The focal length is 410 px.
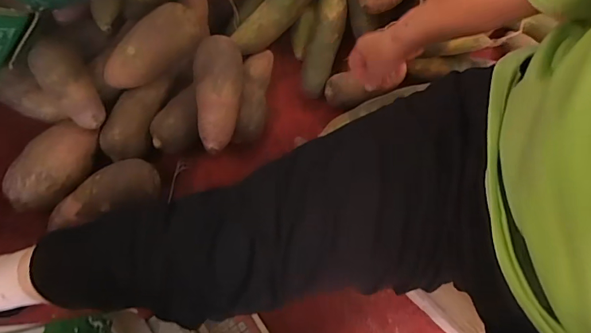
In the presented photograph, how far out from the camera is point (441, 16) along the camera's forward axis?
42.9 centimetres

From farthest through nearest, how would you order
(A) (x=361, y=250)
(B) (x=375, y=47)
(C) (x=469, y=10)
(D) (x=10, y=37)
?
1. (D) (x=10, y=37)
2. (B) (x=375, y=47)
3. (C) (x=469, y=10)
4. (A) (x=361, y=250)

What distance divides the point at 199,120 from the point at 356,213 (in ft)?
1.076

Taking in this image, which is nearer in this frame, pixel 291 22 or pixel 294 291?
pixel 294 291

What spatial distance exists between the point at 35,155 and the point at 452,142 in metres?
0.560

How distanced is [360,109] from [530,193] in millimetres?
425

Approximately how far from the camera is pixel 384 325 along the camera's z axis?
0.631 meters

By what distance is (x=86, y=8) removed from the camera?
2.318ft

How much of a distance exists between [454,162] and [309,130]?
0.435 meters

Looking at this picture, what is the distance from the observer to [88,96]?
0.600 meters

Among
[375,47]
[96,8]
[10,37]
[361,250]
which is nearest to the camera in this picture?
[361,250]

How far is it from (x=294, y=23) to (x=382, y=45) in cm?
22.6

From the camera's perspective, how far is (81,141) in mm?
618

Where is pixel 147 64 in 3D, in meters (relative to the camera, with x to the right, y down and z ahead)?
(-0.225, -0.154, 0.622)

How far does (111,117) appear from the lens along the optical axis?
2.068ft

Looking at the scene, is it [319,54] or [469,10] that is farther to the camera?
[319,54]

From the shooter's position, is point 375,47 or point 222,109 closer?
point 375,47

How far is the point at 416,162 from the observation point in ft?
1.248

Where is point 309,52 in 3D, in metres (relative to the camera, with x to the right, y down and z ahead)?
(0.024, -0.193, 0.695)

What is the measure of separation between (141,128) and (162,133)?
4.2cm

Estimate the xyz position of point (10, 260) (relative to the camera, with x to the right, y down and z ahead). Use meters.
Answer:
(-0.354, 0.117, 0.509)

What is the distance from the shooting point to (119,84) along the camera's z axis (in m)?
0.635

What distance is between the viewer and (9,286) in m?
0.485
